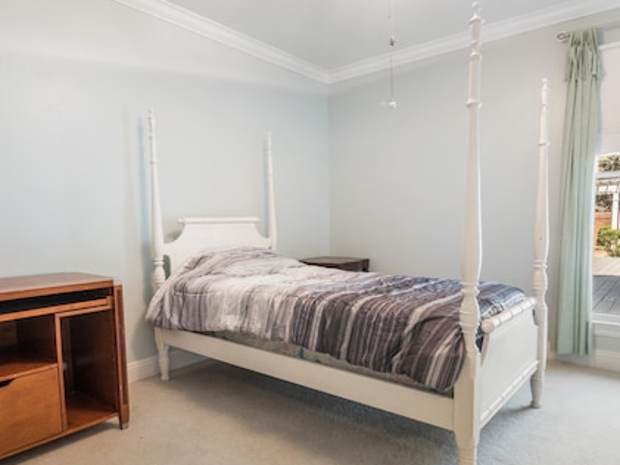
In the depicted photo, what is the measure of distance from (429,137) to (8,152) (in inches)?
122

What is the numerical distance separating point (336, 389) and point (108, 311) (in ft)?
4.18

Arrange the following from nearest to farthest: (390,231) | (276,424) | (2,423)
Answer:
(2,423)
(276,424)
(390,231)

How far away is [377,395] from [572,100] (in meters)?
2.60

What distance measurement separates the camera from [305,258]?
4.24m

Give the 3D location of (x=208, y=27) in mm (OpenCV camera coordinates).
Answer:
(-781, -1585, 3413)

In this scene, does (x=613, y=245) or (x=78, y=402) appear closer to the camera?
(x=78, y=402)

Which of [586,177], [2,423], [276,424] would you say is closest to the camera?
[2,423]

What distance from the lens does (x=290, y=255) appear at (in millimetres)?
4132

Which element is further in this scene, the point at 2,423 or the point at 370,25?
the point at 370,25

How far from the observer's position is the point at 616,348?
9.62 ft

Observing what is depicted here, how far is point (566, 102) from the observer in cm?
305

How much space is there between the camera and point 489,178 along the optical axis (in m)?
3.44

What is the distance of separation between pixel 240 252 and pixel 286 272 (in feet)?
1.62

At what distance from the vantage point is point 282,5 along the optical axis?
3.13 metres

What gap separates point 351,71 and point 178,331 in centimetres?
300

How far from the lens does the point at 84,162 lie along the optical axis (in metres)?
2.75

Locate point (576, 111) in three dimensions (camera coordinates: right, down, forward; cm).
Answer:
(192, -87, 298)

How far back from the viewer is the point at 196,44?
3.39m

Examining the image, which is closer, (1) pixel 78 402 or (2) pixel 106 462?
(2) pixel 106 462

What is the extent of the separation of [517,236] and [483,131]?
0.91m

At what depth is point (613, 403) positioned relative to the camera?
7.79 ft

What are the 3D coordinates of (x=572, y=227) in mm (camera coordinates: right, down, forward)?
(1915, -32, 2969)
